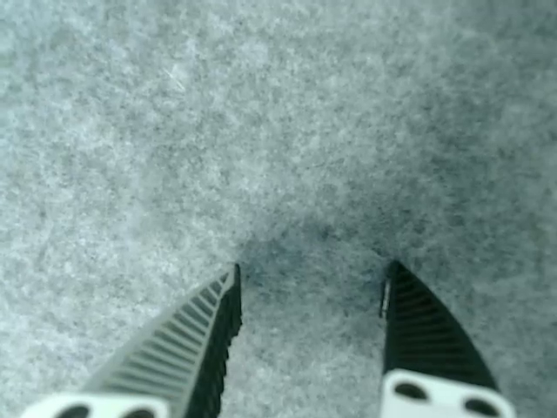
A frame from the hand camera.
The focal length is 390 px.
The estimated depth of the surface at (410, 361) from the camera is 8.2 cm.
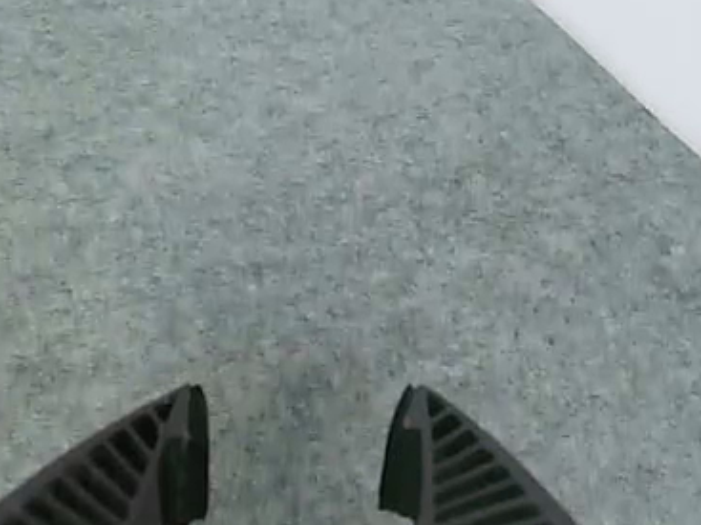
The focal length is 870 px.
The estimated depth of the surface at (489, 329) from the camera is 35.2 cm.
